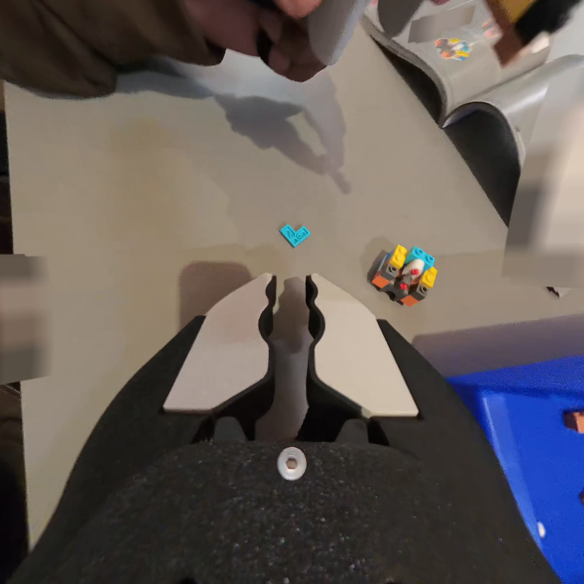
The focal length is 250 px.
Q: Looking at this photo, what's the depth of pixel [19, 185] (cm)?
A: roughly 16 cm
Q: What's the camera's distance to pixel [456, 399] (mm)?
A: roughly 68 mm
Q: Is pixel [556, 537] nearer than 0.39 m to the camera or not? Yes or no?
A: yes
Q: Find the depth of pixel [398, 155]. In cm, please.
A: roughly 20 cm
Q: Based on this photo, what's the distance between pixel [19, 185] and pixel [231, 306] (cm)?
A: roughly 19 cm
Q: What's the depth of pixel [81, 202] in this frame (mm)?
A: roughly 167 mm
